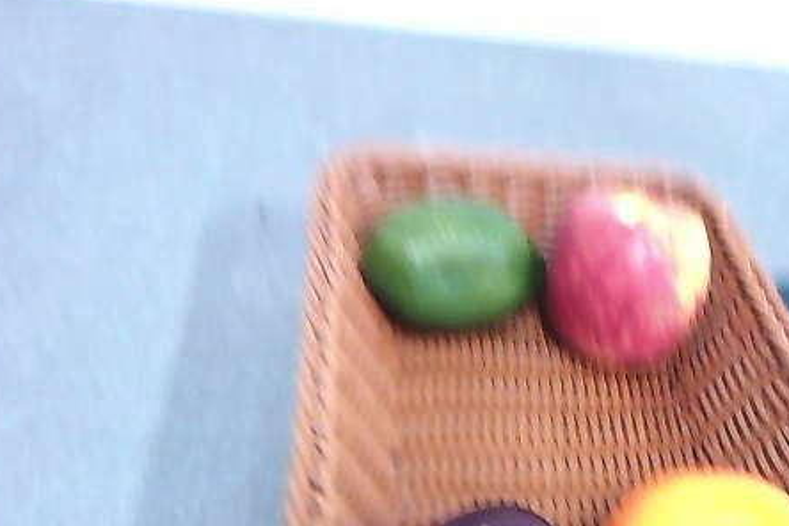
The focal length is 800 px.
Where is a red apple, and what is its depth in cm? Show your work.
Position in the image: (631, 256)
Edges: (629, 191), (629, 365)
Apparent size = 365 - 191 = 174 px
True size ≈ 7.8 cm
Depth = focal length · true size / apparent size = 800 · 7.8 / 174 = 35.9 cm
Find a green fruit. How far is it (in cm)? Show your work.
Position in the image: (448, 262)
Edges: (361, 263), (542, 263)
Apparent size = 542 - 361 = 181 px
True size ≈ 8.2 cm
Depth = focal length · true size / apparent size = 800 · 8.2 / 181 = 36.2 cm
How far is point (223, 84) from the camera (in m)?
0.55
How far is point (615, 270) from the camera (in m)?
0.33
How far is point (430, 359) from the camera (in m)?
0.36
